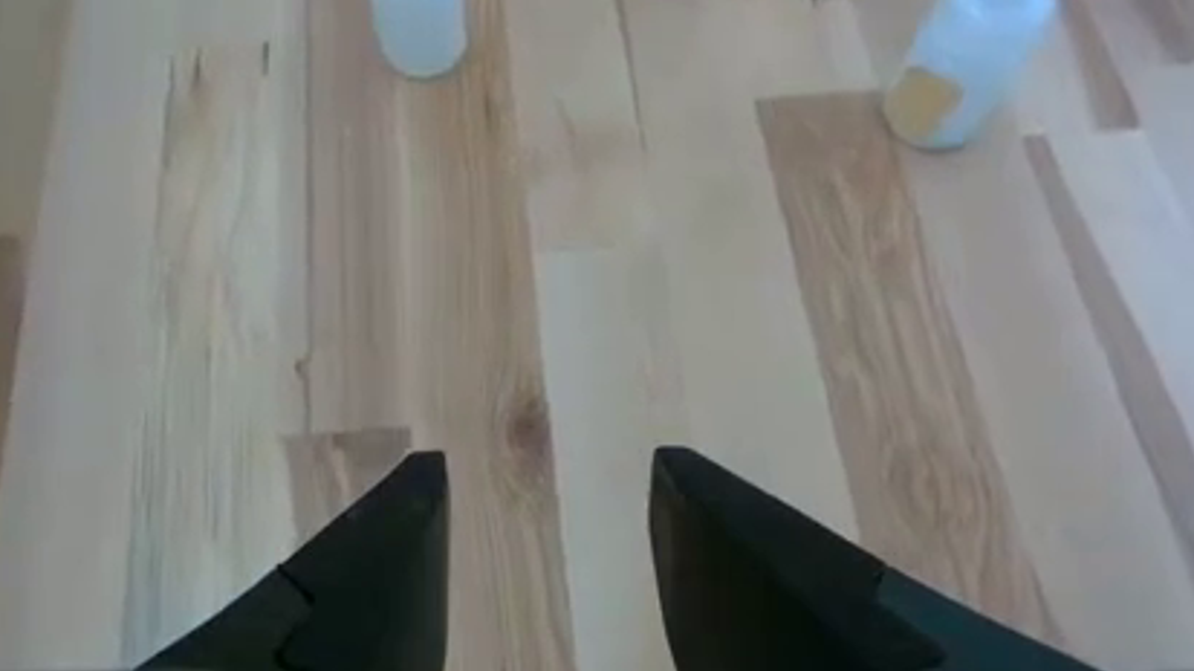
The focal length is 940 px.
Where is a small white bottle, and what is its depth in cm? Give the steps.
Pixel: (995, 13)
Edges: (925, 23), (1013, 79)
Size in pixels = √((1013 − 925)² + (79 − 23)²) = 104 px
Real size ≈ 3.3 cm
Distance = focal length × real size / size in pixels = 940 × 3.3 / 104 = 29.8 cm
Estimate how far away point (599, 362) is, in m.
0.30
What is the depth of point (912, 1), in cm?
36.2
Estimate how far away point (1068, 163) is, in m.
0.33
